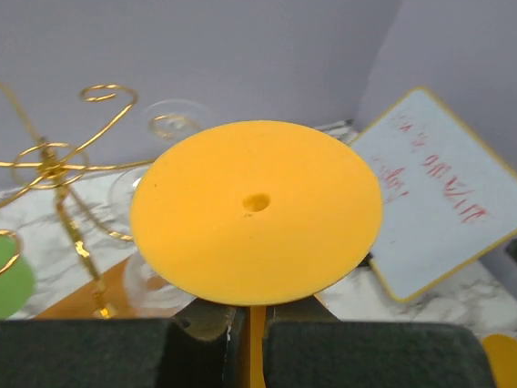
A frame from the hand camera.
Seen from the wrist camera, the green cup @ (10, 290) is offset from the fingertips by 0.249 m left.
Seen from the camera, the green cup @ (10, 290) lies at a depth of 0.332 m.
